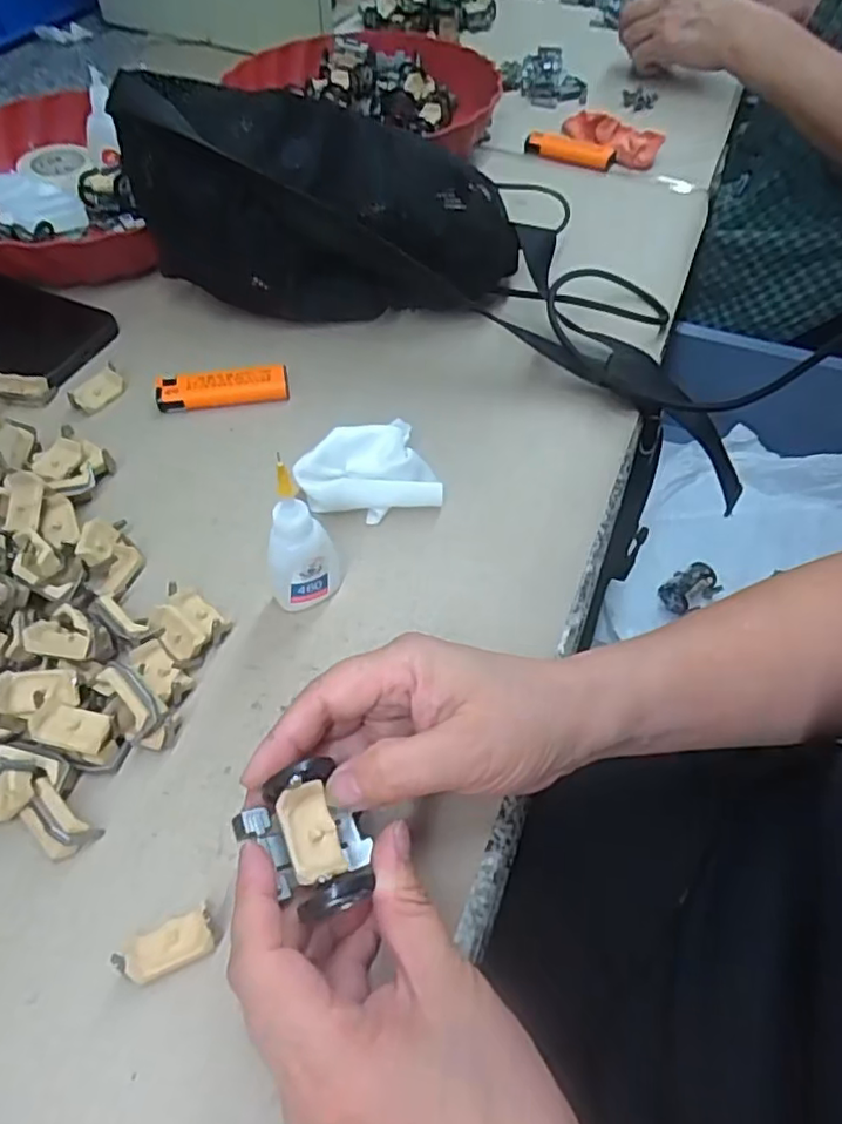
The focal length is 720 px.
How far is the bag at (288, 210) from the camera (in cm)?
48.0
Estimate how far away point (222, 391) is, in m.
0.449
